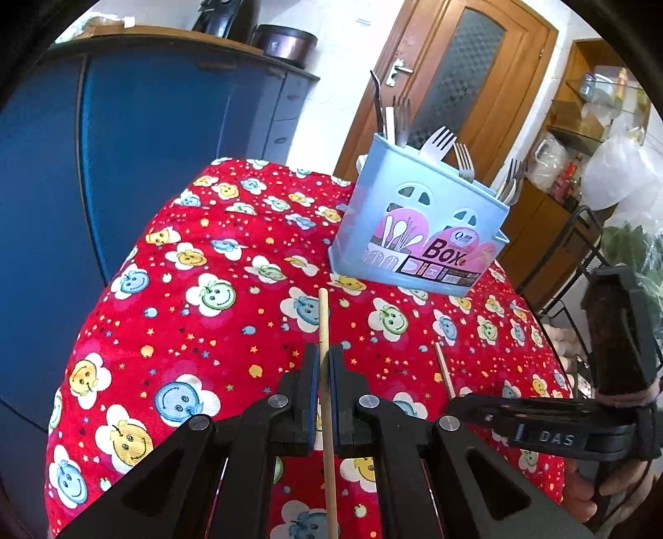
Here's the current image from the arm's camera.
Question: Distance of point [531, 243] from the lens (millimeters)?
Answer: Around 803 mm.

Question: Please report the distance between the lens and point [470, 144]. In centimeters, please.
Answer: Around 109.7 cm.

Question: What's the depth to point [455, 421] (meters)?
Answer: Around 0.063 m.

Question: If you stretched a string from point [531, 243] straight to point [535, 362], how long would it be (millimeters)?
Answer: Around 840 mm.

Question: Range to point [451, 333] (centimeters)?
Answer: Around 24.2 cm.

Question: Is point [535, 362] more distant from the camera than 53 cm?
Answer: Nope.

